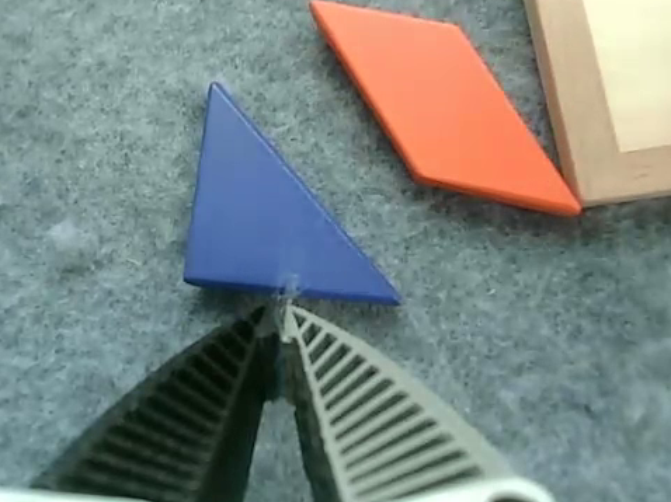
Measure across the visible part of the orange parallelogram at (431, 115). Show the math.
Real span ≈ 2.5 cm
Opposite edges: (393, 142), (492, 75)
Apparent span = √((492 − 393)² + (142 − 75)²) = 120 px
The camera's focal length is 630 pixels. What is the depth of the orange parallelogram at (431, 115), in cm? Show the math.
Depth = focal length × real span ÷ apparent span = 630 × 2.5 ÷ 120 = 13.1 cm
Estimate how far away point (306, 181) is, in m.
0.145
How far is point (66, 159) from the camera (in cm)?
15.1
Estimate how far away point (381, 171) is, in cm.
14.3
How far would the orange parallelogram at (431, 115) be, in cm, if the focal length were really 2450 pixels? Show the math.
Depth = focal length × real span ÷ apparent span = 2450 × 2.5 ÷ 120 = 51.0 cm
